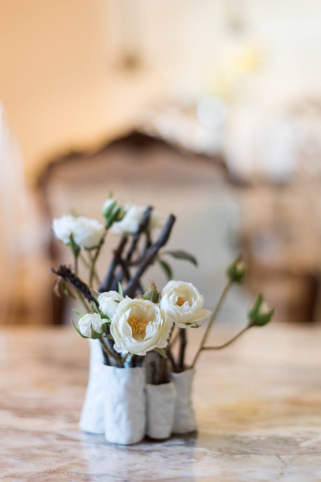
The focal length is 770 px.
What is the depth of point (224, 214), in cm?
177.1
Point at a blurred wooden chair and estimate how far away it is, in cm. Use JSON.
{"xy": [157, 189], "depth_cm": 178.5}
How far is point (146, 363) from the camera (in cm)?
76.2
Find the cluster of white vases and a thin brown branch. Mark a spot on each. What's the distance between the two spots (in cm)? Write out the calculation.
Cluster of white vases: pixel (134, 402), depth ≈ 73.6 cm
Thin brown branch: pixel (150, 255), depth ≈ 76.4 cm
Offset in the image plane ≈ 14.1 cm
Depth offset = 76.4 − 73.6 = 2.8 cm
Total distance = √(offset in the image plane² + depth offset²) = √(14.1² + 2.8²) = 14.4 cm
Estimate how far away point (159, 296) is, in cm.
69.0
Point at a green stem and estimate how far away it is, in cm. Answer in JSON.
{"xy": [212, 320], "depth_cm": 82.3}
